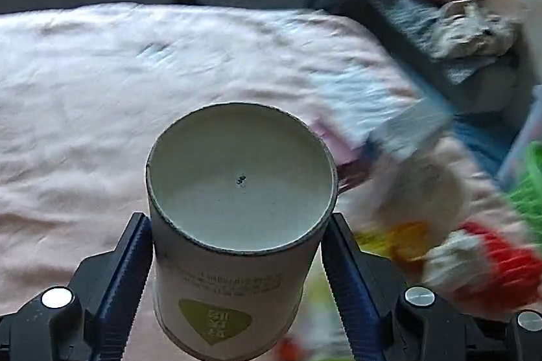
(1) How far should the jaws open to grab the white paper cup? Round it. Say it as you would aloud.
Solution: four centimetres
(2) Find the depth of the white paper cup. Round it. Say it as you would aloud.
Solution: eleven centimetres
